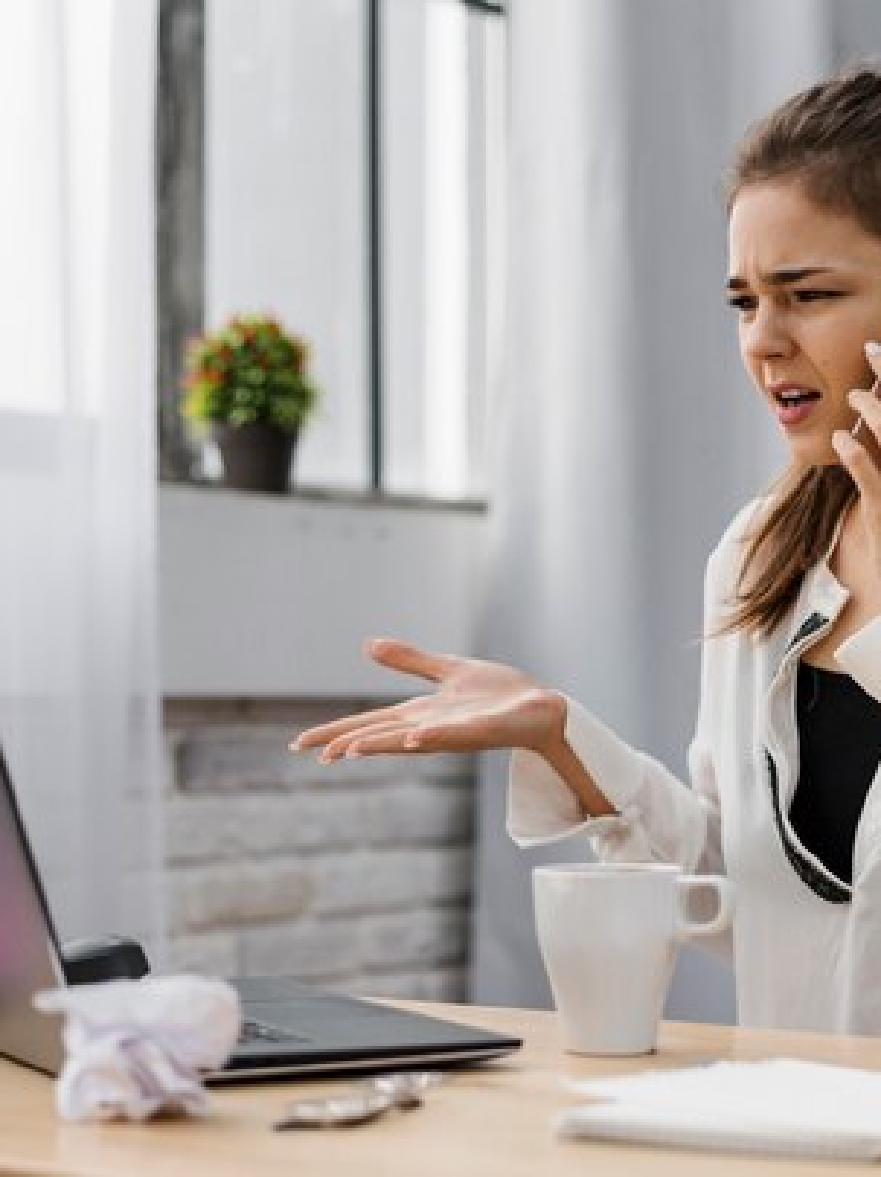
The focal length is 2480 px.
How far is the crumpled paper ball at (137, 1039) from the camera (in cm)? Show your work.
Endpoints: (33, 1004), (241, 1004)
True size ≈ 8.6 cm
Apparent size = 241 - 33 = 208 px
Depth = focal length × true size / apparent size = 2480 × 8.6 / 208 = 102.5 cm
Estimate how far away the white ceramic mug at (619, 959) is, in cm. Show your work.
Endpoints: (534, 926), (728, 926)
True size ≈ 9.9 cm
Apparent size = 728 - 534 = 194 px
Depth = focal length × true size / apparent size = 2480 × 9.9 / 194 = 126.6 cm
